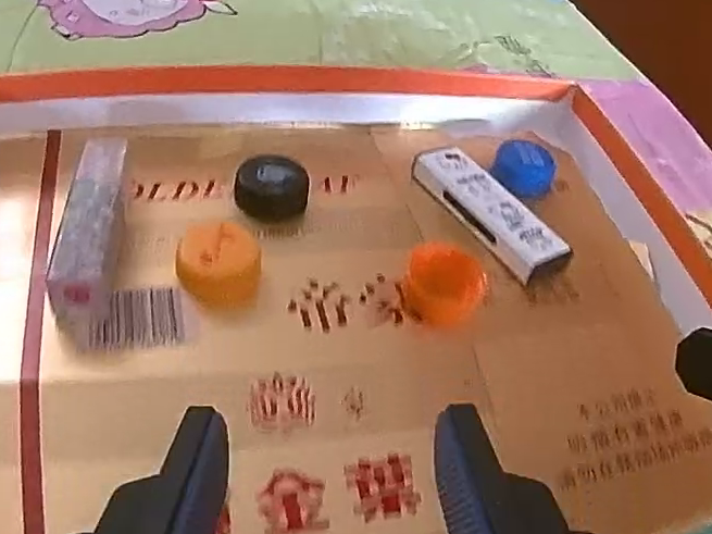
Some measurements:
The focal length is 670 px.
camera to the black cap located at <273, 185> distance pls Roughly 10.2 in from the viewpoint.
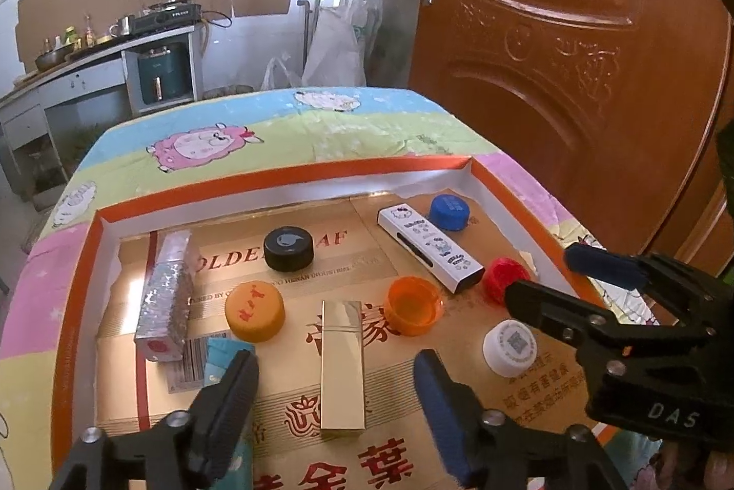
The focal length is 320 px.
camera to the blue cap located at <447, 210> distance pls Roughly 8.3 in from the viewpoint.
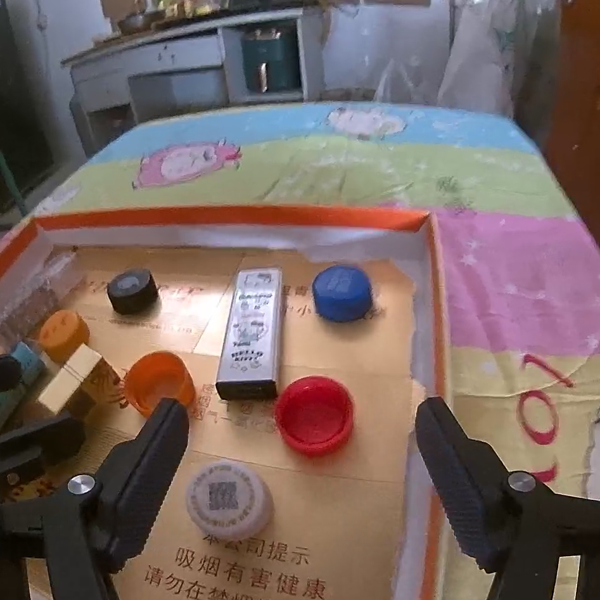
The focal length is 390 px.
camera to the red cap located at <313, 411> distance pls Roughly 6.0 in from the viewpoint.
